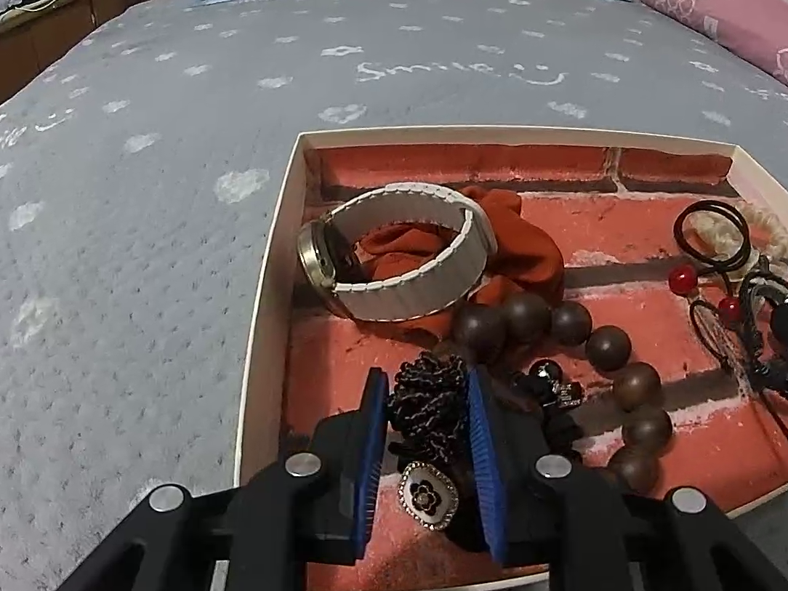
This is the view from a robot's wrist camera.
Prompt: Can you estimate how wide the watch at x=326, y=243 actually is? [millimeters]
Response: 70 mm

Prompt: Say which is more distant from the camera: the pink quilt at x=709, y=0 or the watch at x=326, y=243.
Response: the pink quilt

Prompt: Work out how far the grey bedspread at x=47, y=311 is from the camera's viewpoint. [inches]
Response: 7.3 in

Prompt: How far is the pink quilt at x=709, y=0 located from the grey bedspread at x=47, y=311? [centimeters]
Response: 136.9 cm

